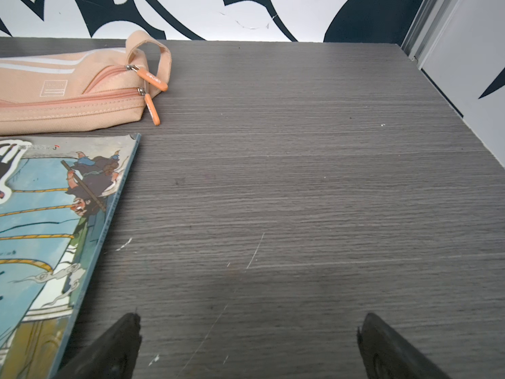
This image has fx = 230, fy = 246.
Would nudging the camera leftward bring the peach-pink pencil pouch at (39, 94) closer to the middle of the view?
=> yes
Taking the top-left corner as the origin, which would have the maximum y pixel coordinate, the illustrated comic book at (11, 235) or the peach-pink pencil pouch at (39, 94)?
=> the illustrated comic book
